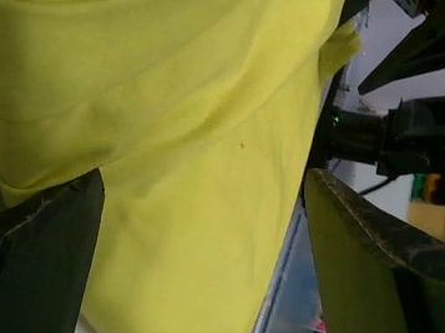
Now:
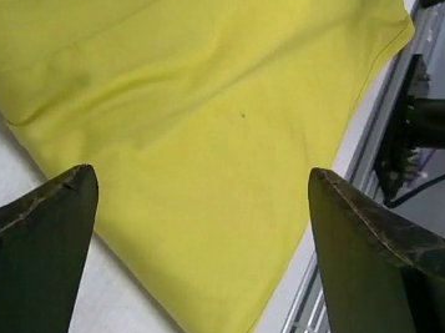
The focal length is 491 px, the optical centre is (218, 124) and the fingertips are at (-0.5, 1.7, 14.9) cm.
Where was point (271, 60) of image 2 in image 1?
[285, 84]
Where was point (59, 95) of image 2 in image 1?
[92, 151]
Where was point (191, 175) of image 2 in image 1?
[190, 222]
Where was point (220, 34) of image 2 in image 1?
[249, 58]
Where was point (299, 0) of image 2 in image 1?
[318, 19]
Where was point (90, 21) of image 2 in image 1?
[156, 46]
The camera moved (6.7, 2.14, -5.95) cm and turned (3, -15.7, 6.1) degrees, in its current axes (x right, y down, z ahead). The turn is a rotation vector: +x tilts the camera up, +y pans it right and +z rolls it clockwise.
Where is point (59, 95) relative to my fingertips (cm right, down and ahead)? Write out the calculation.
In image 1: (92, 151)
Lens distortion: small
Corrected for the turn = (92, 151) rotated by (-3, 15.7, -6.1) degrees = (234, 182)
Parallax in x = 234 - 59 = 175 px
Pixels from centre = 234 - 218 = 16 px
Depth = (focal length × move right - pixels from centre × move ahead) / parallax = (491 × 6.7 - 16 × (-5.95)) / 175 = (3289.7 - (-95.2)) / 175 = 3384.9 / 175 = 19.3 cm
Right of the camera = (x - centre x) × depth / focal length = (59 - 218) × 19.3 / 491 = -6.2 cm
Down from the camera = (y - centre y) × depth / focal length = (95 - 124) × 19.3 / 491 = -1.1 cm
Offset = (right, down, depth) - fingertips = (-6.2, -1.1, 19.3) - (-0.5, 1.7, 14.9) = (-5.7, -2.8, 4.4) cm
Would closing now pinch that exact spot? no
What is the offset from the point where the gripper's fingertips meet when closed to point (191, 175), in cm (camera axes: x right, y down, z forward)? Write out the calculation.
In image 1: (190, 222)
Lens distortion: small
Corrected for the turn = (190, 222) rotated by (-3, 15.7, -6.1) degrees = (339, 247)
Parallax in x = 339 - 191 = 148 px
Pixels from centre = 339 - 218 = 121 px
Depth = (focal length × move right - pixels from centre × move ahead) / parallax = (491 × 6.7 - 121 × (-5.95)) / 148 = (3289.7 - (-719.95)) / 148 = 4009.65 / 148 = 27.1 cm
Right of the camera = (x - centre x) × depth / focal length = (191 - 218) × 27.1 / 491 = -1.5 cm
Down from the camera = (y - centre y) × depth / focal length = (175 - 124) × 27.1 / 491 = 2.8 cm
Offset = (right, down, depth) - fingertips = (-1.5, 2.8, 27.1) - (-0.5, 1.7, 14.9) = (-1.0, 1.1, 12.2) cm
Would closing now pinch that exact spot? no
